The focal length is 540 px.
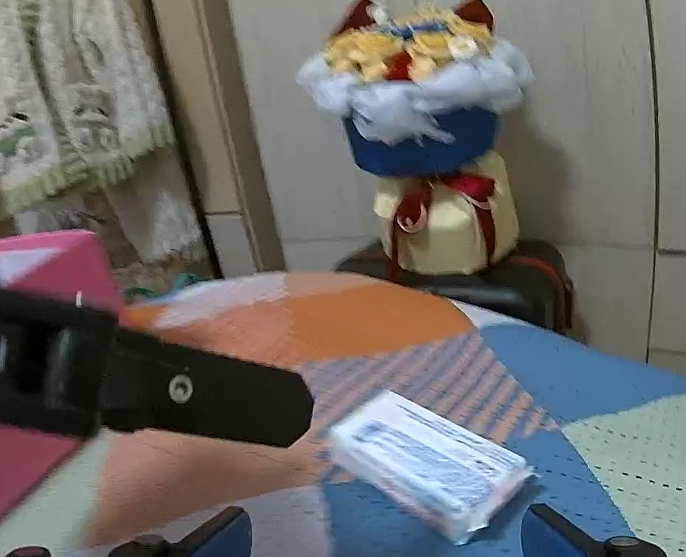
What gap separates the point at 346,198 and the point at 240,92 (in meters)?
0.433

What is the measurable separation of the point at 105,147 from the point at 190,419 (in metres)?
1.145

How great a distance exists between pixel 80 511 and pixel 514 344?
273 millimetres

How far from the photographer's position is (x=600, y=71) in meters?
0.711

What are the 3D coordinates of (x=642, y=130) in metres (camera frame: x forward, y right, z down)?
(0.715, 0.434, -0.243)

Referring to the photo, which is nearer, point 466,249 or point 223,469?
point 223,469

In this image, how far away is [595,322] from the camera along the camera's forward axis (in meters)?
0.874

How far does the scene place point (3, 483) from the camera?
253 millimetres

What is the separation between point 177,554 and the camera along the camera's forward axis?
0.094 metres

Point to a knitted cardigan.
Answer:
(33, 102)

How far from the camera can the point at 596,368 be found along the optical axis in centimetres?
29.2

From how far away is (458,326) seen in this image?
1.189ft

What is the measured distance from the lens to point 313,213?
1047mm

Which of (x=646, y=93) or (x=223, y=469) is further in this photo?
(x=646, y=93)

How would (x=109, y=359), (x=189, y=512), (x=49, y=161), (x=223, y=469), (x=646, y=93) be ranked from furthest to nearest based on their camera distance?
(x=49, y=161) > (x=646, y=93) > (x=223, y=469) > (x=189, y=512) > (x=109, y=359)

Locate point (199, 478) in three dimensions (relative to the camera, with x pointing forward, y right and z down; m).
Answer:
(0.251, -0.072, 0.095)

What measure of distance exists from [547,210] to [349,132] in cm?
36.6

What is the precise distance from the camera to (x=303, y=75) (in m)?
0.666
